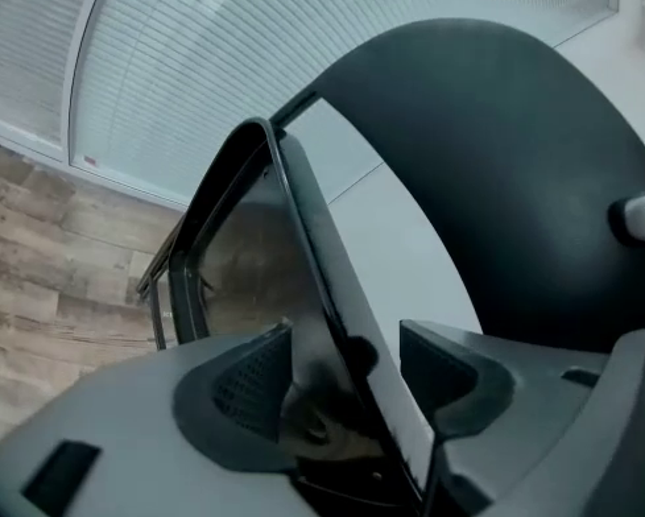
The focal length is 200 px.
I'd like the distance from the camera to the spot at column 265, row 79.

Approx. 43.4 cm

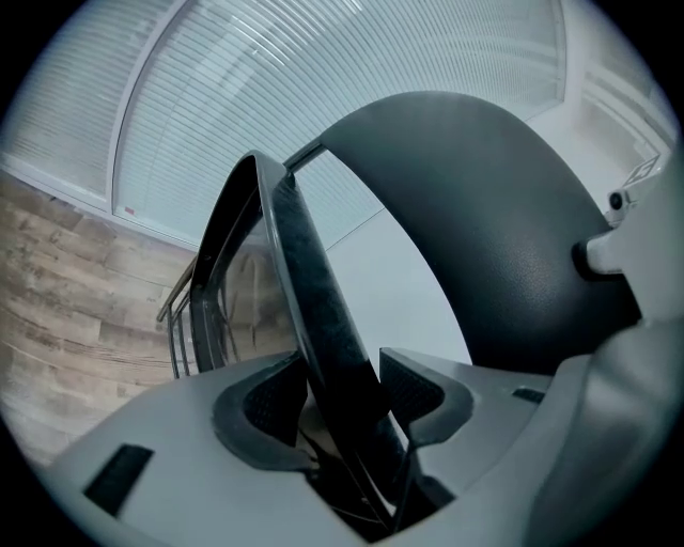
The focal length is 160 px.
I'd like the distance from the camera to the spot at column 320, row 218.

Approx. 80.2 cm

